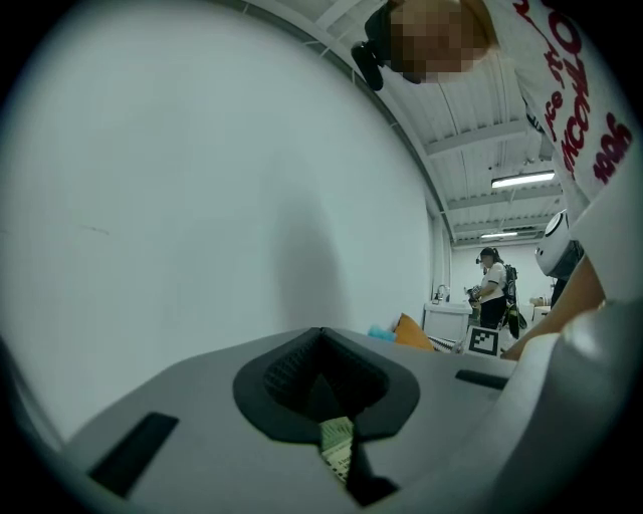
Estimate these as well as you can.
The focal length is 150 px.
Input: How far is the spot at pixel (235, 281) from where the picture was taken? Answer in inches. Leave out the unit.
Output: 13.9
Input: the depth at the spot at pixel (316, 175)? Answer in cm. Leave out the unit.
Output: 56.4
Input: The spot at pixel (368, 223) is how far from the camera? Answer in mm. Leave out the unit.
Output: 768
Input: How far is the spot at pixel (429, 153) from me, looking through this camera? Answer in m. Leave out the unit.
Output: 1.566
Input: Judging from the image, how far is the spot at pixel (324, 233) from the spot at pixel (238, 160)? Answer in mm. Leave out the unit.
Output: 372
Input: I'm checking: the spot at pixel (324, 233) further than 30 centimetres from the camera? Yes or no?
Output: Yes.
